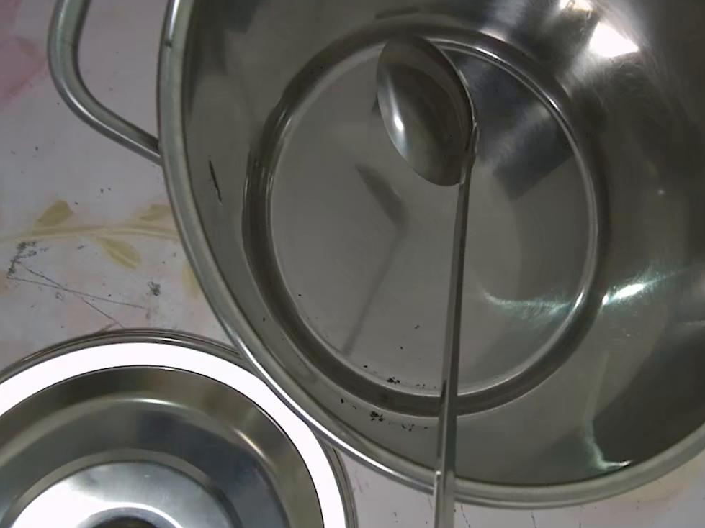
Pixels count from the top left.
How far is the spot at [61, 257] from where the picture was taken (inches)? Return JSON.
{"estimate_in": 13.1}
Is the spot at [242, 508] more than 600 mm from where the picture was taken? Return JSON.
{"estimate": false}
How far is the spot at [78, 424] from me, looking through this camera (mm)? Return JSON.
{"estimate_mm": 314}
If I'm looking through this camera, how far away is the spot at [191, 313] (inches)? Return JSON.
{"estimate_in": 13.0}
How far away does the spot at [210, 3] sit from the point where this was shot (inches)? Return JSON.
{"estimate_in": 7.3}
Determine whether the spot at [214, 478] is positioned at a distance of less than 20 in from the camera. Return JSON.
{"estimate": true}
